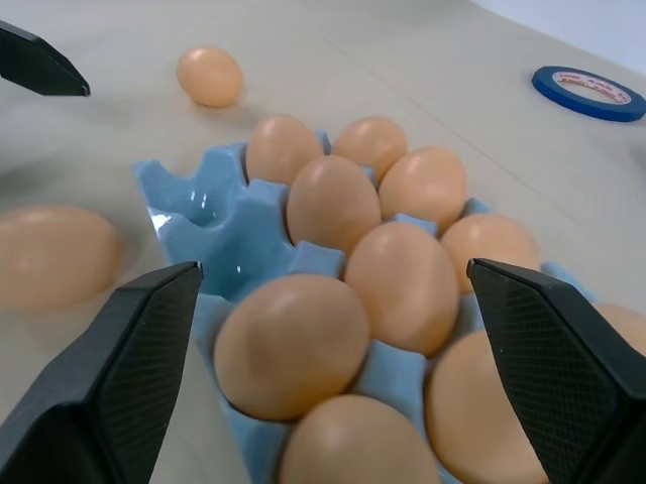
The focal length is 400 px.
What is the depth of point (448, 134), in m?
0.33
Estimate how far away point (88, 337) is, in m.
0.06
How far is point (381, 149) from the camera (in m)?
0.21
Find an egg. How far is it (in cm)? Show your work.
Location: (400, 272)
Endpoints: (376, 229), (437, 350)
Span in the image = sqrt((437 - 376)^2 + (350 - 229)^2) = 136 px
Physical span ≈ 4.8 cm
Depth = focal length * physical span / span in the image = 400 * 4.8 / 136 = 14.1 cm
